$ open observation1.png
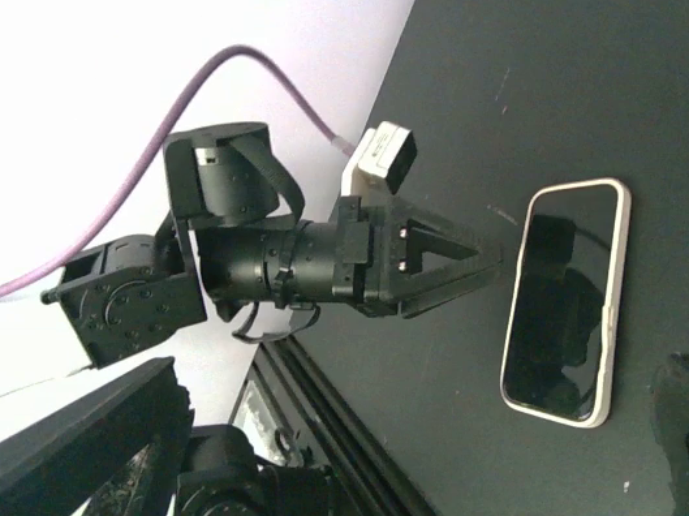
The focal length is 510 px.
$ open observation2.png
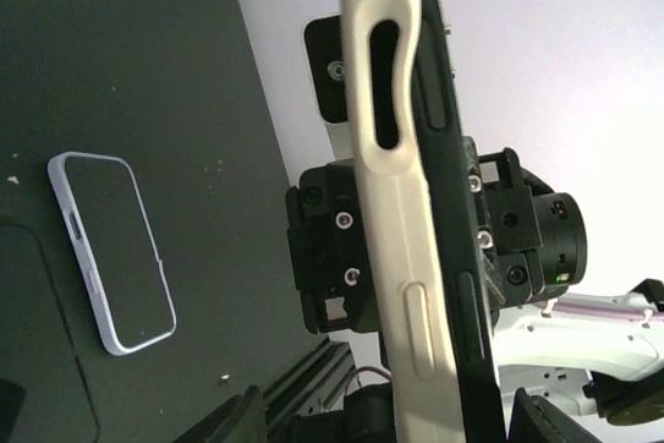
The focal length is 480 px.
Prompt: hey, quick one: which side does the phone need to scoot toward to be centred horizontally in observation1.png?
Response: left

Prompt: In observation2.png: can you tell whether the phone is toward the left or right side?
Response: left

